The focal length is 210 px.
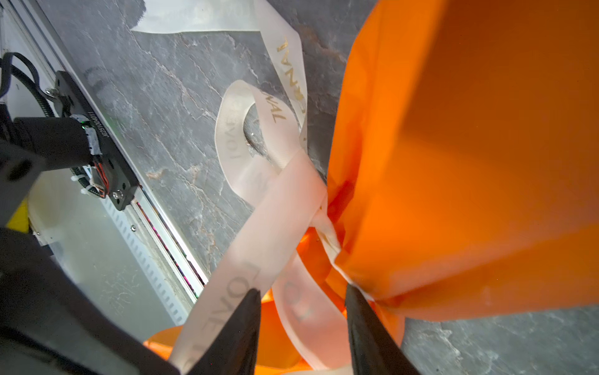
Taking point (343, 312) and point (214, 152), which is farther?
point (214, 152)

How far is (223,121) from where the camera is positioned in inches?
7.28

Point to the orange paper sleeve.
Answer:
(454, 162)

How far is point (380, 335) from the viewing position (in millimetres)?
66

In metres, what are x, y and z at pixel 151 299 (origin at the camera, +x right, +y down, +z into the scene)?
(-0.246, 0.180, 0.340)

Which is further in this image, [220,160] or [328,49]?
[220,160]

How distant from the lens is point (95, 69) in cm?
26.9

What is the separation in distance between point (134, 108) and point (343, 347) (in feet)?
1.00

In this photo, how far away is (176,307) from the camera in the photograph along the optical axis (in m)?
0.31

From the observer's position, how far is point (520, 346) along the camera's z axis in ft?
0.41

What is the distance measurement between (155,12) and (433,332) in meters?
0.34

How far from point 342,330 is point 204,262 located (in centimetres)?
20.3

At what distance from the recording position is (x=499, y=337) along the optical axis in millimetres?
128

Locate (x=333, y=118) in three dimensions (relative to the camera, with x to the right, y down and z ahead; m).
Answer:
(0.021, -0.040, 0.144)

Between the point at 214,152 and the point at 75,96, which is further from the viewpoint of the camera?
the point at 75,96

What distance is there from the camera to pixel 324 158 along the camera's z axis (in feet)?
0.50

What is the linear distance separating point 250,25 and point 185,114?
0.10 metres

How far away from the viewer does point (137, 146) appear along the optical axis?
264mm
